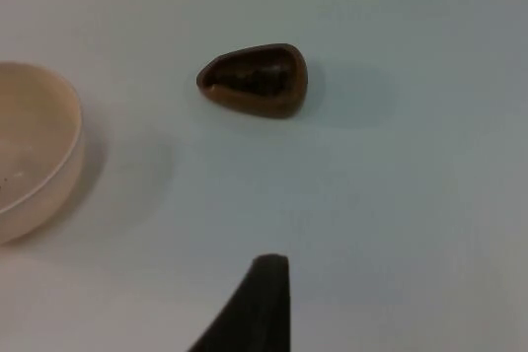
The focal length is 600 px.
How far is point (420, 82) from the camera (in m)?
0.53
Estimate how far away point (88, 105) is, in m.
0.52
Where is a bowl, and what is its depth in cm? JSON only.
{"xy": [40, 107], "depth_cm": 47.2}
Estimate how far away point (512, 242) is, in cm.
43.1
